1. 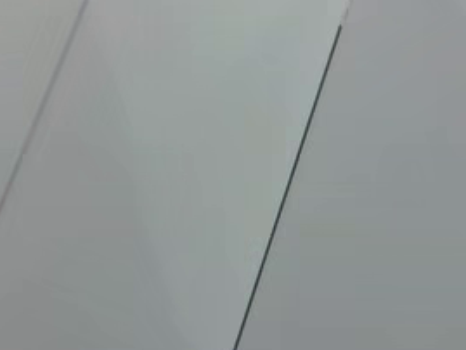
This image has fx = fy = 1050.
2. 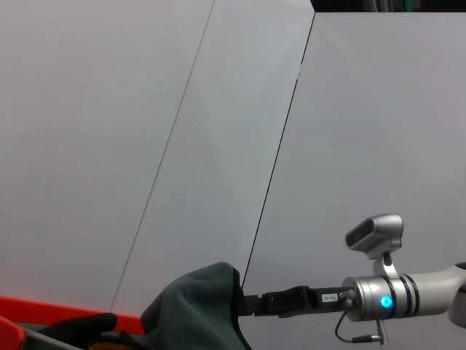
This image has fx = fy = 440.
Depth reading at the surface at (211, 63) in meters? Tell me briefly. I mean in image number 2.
Roughly 0.778 m from the viewpoint.

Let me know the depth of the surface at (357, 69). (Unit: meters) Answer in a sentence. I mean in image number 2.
The camera is 1.054 m from the surface at (357, 69).

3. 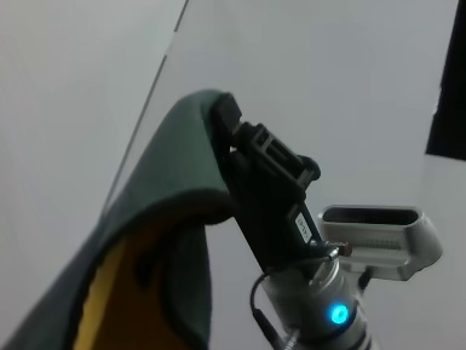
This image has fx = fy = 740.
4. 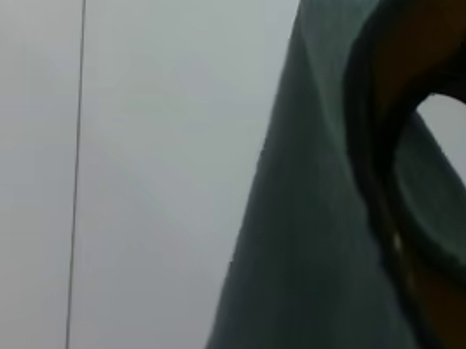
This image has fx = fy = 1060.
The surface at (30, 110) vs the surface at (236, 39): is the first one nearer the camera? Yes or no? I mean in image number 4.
yes

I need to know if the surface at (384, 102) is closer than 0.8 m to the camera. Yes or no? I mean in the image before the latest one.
no

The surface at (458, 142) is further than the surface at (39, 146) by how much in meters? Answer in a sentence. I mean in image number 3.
That's about 3.626 m.

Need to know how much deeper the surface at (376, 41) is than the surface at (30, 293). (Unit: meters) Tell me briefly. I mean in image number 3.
0.218 m more distance.

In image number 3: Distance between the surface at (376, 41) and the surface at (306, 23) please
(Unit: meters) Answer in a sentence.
It comes to 0.103 m.

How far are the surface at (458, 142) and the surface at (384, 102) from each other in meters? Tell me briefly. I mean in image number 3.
3.594 m or so.

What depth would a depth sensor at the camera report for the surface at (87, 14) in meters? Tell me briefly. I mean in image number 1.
Close to 0.729 m.

